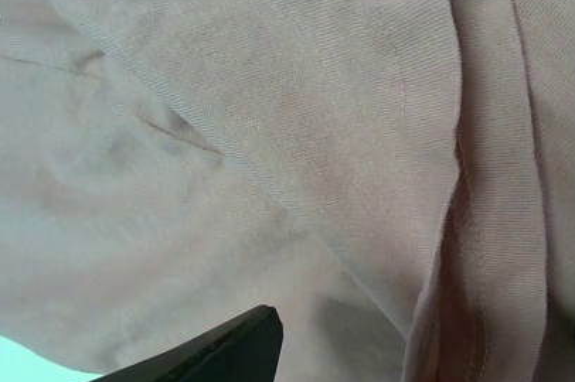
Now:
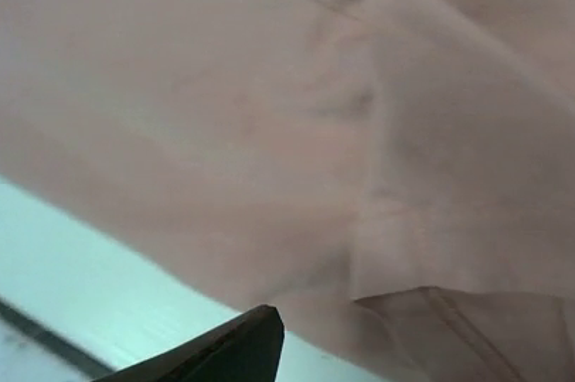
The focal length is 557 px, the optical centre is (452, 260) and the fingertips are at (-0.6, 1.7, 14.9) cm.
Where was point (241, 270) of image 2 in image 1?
[76, 334]
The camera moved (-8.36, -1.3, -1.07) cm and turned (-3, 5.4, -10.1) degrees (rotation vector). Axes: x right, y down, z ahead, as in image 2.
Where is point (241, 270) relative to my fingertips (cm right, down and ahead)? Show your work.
Match in image 1: (76, 334)
Lens distortion: small
Corrected for the turn = (76, 334) rotated by (3, -5.4, 10.1) degrees = (-10, 232)
Parallax in x = -10 - 241 = -251 px
Pixels from centre = -10 - 452 = -462 px
Depth = (focal length · move right - pixels from centre · move ahead) / parallax = (557 · (-8.36) - (-462) · (-1.07)) / (-251) = (-4656.52 - 494.34) / (-251) = -5150.86 / (-251) = 20.5 cm
Right of the camera = (x - centre x) · depth / focal length = (241 - 452) · 20.5 / 557 = -7.8 cm
Down from the camera = (y - centre y) · depth / focal length = (270 - 260) · 20.5 / 557 = 0.4 cm
From the fingertips = (right, down, depth) - fingertips = (-7.8, 0.4, 20.5) - (-0.6, 1.7, 14.9) = (-7.2, -1.3, 5.6) cm
Between the fingers? no
